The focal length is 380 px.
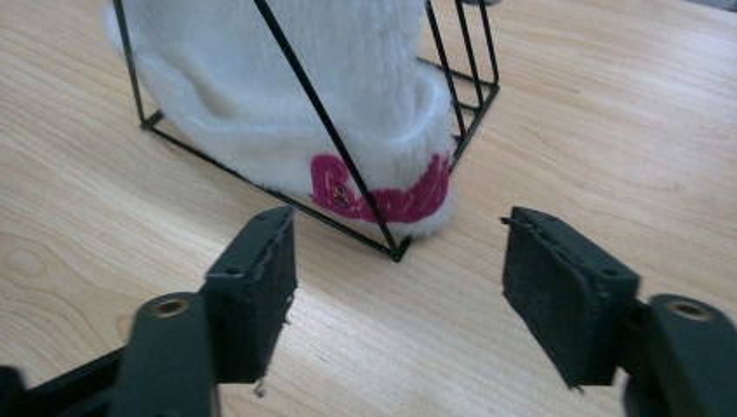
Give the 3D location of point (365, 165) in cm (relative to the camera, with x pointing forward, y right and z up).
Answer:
(16.2, -0.1, 1.8)

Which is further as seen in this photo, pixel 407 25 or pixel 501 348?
pixel 501 348

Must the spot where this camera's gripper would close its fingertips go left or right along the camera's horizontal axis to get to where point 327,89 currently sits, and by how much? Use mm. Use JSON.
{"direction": "left", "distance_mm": 25}

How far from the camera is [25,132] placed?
24.7 centimetres

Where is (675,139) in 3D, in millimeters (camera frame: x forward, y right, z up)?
(251, 206, 46)

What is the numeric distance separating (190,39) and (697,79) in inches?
13.89

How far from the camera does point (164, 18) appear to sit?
17.7 centimetres

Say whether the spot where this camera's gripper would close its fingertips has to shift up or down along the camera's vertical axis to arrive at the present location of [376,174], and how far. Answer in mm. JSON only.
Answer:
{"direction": "up", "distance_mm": 21}

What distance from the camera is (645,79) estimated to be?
285mm

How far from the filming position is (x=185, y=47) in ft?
0.596

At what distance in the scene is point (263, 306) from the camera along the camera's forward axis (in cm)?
7.4

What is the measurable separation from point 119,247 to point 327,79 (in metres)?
0.147

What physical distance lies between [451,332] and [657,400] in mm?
124

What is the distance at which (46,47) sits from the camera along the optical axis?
0.297 meters

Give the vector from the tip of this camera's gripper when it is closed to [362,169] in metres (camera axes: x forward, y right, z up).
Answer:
(0.051, -0.011, 0.023)

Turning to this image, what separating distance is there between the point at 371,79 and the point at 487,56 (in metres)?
0.195

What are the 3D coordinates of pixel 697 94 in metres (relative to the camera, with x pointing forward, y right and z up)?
(0.276, 0.243, 0.083)

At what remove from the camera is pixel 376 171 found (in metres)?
0.161

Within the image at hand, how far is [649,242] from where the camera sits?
20.7cm

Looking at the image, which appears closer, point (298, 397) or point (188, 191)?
point (298, 397)

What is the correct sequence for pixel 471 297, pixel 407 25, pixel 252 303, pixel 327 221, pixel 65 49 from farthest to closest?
pixel 65 49, pixel 327 221, pixel 471 297, pixel 407 25, pixel 252 303

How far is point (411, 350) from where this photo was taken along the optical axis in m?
0.174

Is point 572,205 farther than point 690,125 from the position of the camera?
No

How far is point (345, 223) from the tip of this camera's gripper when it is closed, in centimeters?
10.0

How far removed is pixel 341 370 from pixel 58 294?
0.147 metres

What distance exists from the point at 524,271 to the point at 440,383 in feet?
0.330

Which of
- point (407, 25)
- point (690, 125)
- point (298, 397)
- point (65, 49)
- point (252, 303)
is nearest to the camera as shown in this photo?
point (252, 303)
